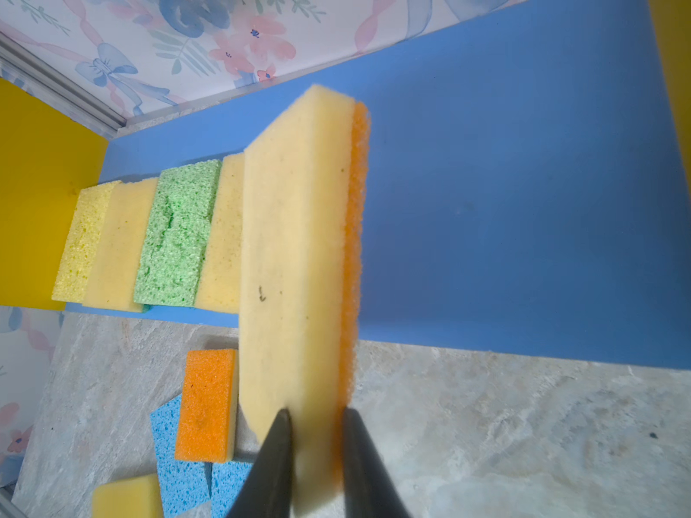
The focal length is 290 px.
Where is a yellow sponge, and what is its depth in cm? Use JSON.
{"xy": [93, 200], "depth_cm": 31.8}
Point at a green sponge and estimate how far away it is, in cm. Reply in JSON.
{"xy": [188, 186], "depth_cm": 24.8}
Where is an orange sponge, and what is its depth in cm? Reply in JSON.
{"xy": [205, 437], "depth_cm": 33.7}
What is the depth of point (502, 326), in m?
0.15
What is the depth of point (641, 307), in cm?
12.6
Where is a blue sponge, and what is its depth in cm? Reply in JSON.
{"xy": [182, 477], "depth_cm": 35.5}
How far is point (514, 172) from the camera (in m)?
0.16
